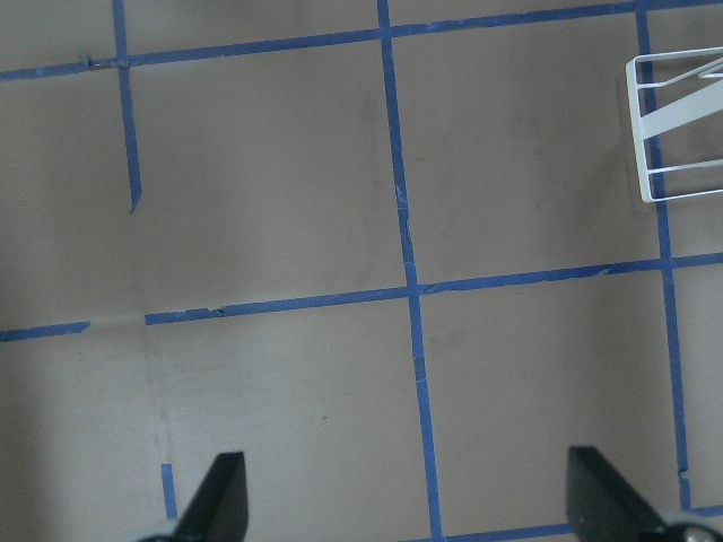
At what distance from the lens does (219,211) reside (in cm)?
48.7

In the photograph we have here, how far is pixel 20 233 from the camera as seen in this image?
48.7 cm

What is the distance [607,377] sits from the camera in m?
0.493

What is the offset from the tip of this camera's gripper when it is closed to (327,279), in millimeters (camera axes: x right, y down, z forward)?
(-46, -50, 329)

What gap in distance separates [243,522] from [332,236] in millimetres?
360

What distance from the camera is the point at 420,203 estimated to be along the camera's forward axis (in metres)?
0.487

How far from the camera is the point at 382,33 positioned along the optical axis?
19.01 inches

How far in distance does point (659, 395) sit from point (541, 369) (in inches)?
4.50

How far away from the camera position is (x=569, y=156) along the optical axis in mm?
486

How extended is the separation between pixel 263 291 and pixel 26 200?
23.6 centimetres

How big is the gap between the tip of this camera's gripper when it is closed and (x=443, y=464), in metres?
0.363

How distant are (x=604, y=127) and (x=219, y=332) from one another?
0.405 m

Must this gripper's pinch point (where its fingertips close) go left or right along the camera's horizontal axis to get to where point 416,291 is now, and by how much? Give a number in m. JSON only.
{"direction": "right", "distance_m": 0.037}

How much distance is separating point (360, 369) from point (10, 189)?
0.366 meters

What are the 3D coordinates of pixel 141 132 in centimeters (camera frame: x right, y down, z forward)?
(-20.5, -12.8, 48.5)

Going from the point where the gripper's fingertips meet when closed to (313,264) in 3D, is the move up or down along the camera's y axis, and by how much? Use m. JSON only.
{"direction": "up", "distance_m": 0.063}

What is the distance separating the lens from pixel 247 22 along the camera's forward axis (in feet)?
1.582

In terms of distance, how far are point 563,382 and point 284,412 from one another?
26.3 centimetres

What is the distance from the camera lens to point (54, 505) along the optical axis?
495 millimetres

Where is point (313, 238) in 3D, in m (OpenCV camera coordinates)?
(-0.047, -0.030, 0.488)

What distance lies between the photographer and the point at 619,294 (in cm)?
49.1

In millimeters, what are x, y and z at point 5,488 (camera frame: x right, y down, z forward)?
(-340, 206, 494)
